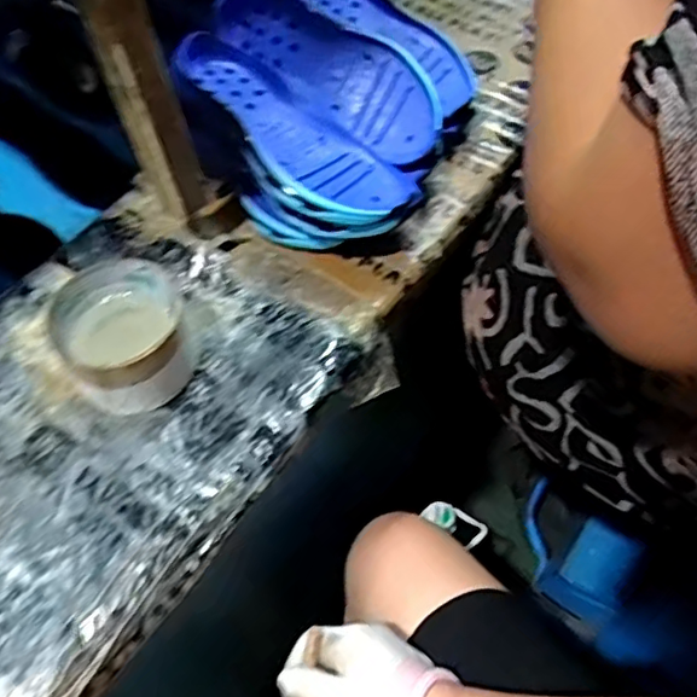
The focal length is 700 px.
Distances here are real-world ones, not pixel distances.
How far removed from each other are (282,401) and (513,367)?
7.13 inches

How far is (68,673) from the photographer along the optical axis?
1.167 feet

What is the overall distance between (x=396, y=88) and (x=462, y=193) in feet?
0.284

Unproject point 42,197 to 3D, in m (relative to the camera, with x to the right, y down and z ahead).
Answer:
(-0.263, -0.130, 0.597)

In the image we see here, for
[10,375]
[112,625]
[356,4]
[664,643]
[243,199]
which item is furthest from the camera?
[664,643]

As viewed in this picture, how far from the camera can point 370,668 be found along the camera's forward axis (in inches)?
17.70

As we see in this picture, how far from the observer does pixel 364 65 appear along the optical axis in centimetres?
49.2

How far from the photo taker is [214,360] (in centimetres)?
44.8

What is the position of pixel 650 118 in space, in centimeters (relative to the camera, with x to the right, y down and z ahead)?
(10.0, -7.6, 23.0)

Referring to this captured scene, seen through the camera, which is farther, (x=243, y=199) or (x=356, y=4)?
(x=356, y=4)

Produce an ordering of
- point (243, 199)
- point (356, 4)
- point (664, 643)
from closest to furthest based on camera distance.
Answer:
point (243, 199) → point (356, 4) → point (664, 643)

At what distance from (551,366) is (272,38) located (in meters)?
0.306

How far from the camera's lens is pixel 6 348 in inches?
18.01

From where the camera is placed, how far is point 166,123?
15.87 inches

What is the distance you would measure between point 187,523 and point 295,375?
11.0 centimetres

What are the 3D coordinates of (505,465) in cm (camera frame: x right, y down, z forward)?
(19.8, 14.7, 88.2)

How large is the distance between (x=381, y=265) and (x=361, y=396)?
92 mm

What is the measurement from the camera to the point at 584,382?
0.466m

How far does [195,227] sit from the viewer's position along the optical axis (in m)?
0.478

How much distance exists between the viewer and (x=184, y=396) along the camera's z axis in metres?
0.438

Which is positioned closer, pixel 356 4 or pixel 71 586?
pixel 71 586

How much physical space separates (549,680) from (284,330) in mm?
291

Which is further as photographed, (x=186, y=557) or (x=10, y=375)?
(x=10, y=375)
